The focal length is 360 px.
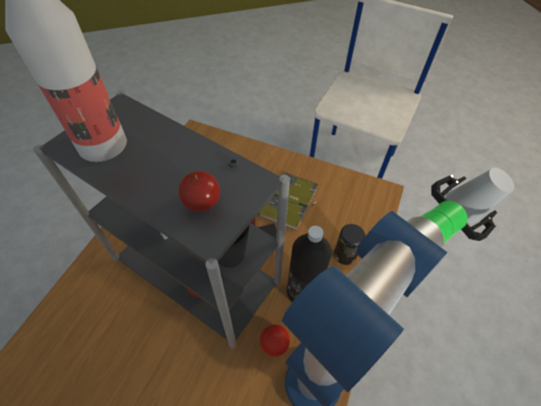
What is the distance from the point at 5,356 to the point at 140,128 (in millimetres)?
670

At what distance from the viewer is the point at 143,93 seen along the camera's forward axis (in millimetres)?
2543

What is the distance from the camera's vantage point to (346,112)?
176.4cm

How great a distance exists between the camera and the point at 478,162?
220.4cm

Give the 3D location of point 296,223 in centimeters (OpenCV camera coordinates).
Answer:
(7.7, 6.2, 109.5)

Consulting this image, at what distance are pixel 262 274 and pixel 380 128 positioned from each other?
1036 mm

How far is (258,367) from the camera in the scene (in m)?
0.877

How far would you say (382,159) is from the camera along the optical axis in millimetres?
2210

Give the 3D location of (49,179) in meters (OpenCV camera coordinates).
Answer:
(-1.263, -0.133, 2.083)

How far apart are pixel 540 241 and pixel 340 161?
1.119m

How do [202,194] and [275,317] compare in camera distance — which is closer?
[202,194]

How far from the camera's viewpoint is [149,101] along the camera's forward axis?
2496mm

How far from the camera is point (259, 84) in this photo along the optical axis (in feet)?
8.600

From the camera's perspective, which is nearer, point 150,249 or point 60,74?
point 60,74

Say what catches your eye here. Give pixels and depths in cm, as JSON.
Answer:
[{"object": "bottle", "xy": [307, 260], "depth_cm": 77.0}, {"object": "cup", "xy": [482, 193], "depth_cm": 71.7}, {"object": "can", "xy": [348, 244], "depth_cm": 94.4}, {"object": "book", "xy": [296, 203], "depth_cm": 113.9}]

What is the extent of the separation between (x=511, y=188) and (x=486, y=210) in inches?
2.47

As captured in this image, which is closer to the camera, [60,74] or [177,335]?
[60,74]

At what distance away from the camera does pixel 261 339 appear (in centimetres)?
86.6
